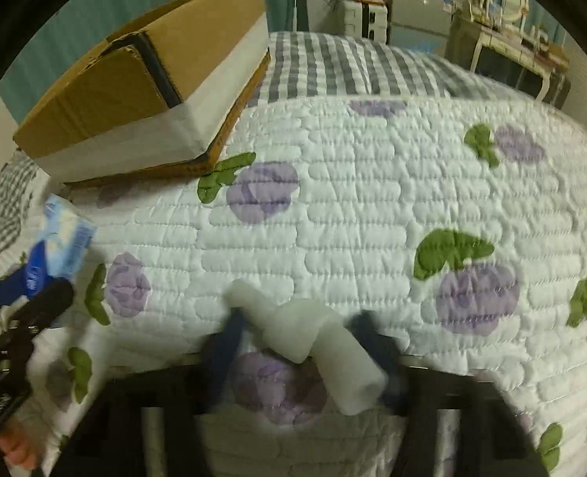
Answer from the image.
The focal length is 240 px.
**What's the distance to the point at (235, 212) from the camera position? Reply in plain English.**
The camera is 145 mm from the point at (235, 212).

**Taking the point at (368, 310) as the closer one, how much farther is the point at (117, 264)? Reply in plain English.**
Approximately 30 mm.

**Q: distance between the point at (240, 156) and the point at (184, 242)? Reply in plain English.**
roughly 69 mm

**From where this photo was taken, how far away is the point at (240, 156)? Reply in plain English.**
Estimated at 160 mm.

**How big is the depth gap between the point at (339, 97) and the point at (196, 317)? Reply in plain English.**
The gap is 48 mm.

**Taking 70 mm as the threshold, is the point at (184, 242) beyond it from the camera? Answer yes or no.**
yes

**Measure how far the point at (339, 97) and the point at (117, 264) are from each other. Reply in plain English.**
About 209 mm apart.

